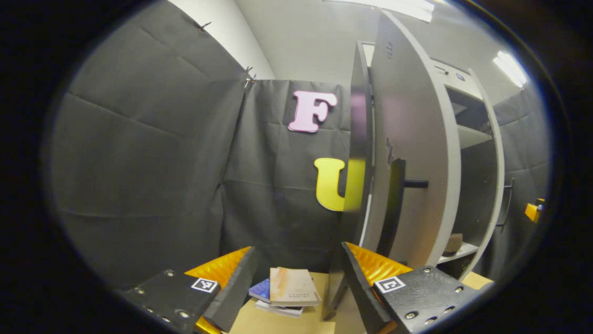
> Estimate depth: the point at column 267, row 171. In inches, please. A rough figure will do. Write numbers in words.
thirty-eight inches
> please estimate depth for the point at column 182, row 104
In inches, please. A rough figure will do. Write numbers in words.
twenty-four inches
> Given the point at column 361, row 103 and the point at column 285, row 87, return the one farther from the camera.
the point at column 285, row 87
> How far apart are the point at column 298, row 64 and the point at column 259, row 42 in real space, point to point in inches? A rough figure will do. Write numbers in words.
thirty-two inches
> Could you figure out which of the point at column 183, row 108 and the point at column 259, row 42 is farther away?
the point at column 259, row 42
